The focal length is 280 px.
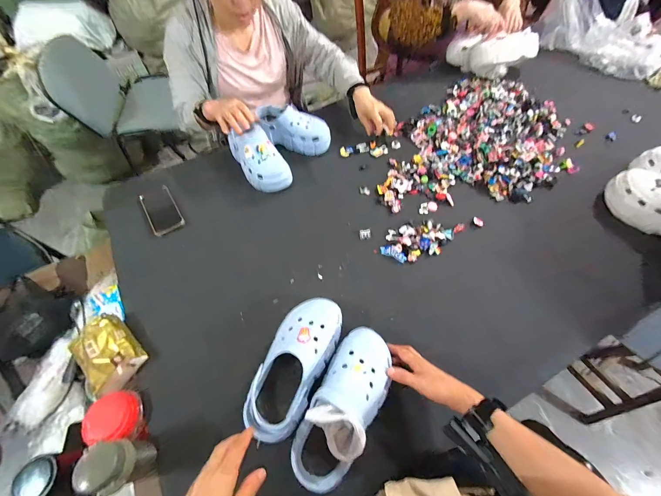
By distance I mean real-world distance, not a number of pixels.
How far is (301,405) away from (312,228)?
1.679ft

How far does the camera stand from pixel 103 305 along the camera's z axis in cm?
66.3

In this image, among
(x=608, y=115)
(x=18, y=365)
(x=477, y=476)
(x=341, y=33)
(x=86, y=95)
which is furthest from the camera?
(x=341, y=33)

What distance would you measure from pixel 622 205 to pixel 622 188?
0.043m

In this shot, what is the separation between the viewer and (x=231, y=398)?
692 millimetres

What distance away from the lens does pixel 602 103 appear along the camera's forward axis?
38.06 inches

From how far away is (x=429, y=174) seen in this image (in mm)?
801

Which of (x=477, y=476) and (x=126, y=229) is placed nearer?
(x=477, y=476)

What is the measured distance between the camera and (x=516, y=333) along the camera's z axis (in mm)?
650

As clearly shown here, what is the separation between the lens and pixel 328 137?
84.7 centimetres

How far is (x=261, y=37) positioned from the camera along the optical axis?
0.855 meters

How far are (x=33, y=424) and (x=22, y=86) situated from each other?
1.565 meters

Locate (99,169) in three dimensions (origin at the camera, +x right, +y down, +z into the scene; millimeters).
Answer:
(-1294, -440, 1592)

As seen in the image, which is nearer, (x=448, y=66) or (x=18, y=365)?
(x=18, y=365)

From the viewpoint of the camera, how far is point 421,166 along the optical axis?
2.664 feet

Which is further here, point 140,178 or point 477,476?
point 140,178

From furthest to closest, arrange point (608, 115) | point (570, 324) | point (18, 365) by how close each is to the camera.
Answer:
point (608, 115), point (18, 365), point (570, 324)

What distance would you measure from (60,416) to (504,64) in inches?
63.11

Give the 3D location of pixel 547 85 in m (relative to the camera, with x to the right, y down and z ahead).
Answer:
(0.866, -0.648, 1.136)

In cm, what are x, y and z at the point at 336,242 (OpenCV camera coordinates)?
(1.9, -1.5, 86.8)

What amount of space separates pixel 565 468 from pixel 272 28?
1.150 meters

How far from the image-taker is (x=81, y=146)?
1471 millimetres

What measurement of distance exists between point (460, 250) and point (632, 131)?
2.530 feet
